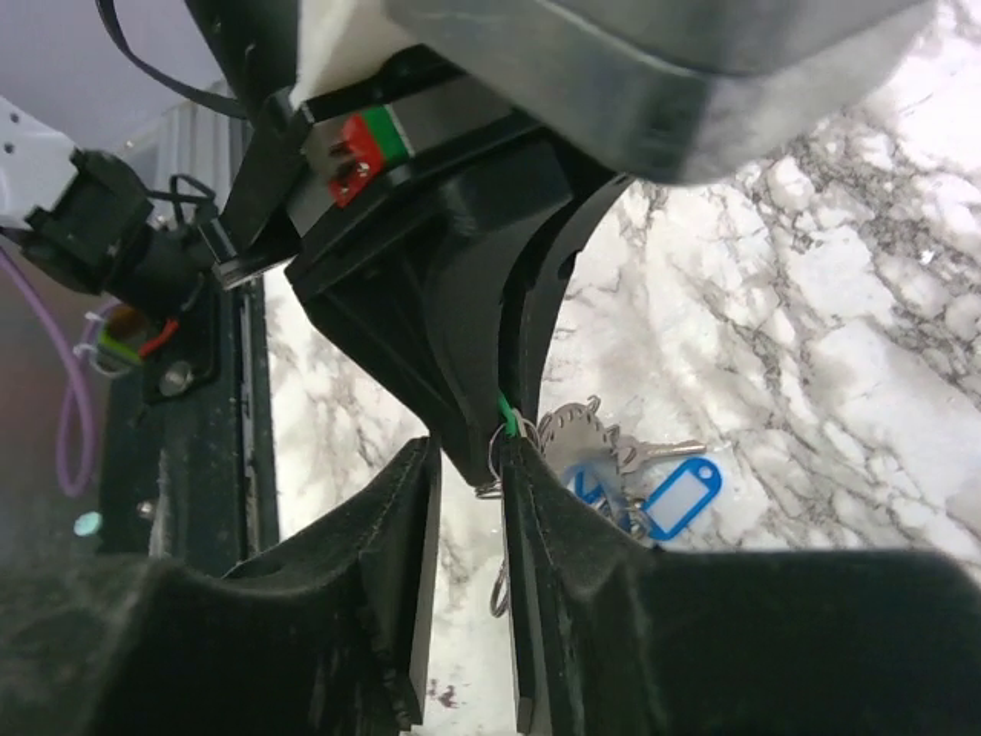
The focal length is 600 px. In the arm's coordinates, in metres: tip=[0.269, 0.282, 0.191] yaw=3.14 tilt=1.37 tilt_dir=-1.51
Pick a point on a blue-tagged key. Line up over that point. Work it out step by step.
Blue-tagged key: pixel (690, 489)
Going straight down, the gripper lands at: (606, 571)
Gap right in the image ≈ 0.046 m
Gap up in the image ≈ 0.035 m
Image right, in the arm's axes = (cos(yaw), sin(yaw)) = (cos(3.14), sin(3.14)) = (-1.000, 0.002)
Image up, in the arm's axes = (-sin(yaw), cos(yaw)) = (-0.002, -1.000)
Move = gap right × image right + gap up × image up = 0.046 × (-1.000, 0.002) + 0.035 × (-0.002, -1.000) = (-0.046, -0.035) m
Goal = tip + move = (0.269, 0.282) + (-0.046, -0.035) = (0.223, 0.247) m
Length of the move = √((-0.046)² + (-0.035)²) = 0.058 m
Lined up to begin with (within 0.02 m)? 0.058 ≥ 0.02, so no
